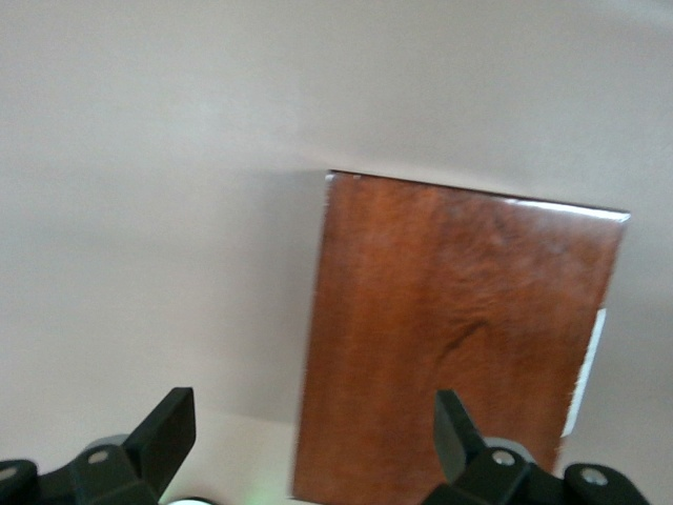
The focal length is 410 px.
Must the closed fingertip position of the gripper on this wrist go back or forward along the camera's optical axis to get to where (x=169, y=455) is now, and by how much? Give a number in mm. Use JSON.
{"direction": "back", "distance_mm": 35}

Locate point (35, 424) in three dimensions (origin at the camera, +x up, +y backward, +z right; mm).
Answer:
(-289, -698, -526)

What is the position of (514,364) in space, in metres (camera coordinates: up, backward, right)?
(-0.100, -0.379, 0.163)

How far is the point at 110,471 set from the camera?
0.322 ft

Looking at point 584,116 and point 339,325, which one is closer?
point 339,325

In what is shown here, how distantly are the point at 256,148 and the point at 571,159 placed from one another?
0.427 meters

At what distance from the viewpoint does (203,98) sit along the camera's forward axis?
22.23 inches

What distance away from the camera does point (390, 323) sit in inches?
15.04

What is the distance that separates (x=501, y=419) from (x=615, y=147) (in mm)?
388

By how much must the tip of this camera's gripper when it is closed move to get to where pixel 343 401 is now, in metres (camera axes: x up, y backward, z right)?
(-0.081, -0.239, 0.014)

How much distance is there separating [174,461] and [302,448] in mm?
317

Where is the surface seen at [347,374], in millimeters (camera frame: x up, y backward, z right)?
(-114, -397, 8)

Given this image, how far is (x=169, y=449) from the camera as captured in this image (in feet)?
0.423

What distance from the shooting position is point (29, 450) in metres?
0.709

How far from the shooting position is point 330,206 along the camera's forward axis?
367 mm

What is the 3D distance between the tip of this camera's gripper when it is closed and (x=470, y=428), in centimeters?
6.6

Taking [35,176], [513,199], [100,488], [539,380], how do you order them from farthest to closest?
1. [35,176]
2. [539,380]
3. [513,199]
4. [100,488]

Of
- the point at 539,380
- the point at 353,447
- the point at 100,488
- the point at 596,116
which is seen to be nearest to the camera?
the point at 100,488

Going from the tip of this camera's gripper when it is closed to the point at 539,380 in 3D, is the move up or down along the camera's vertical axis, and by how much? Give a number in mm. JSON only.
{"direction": "down", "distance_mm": 53}

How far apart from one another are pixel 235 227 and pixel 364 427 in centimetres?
33.7

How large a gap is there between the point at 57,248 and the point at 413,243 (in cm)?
57.1

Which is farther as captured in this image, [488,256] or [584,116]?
[584,116]

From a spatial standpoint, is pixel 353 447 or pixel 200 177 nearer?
pixel 353 447

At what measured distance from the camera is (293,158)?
57.0 centimetres

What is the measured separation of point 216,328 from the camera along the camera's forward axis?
63.2 cm

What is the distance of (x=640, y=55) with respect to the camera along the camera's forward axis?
504 millimetres

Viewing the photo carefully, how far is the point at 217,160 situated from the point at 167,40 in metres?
0.172
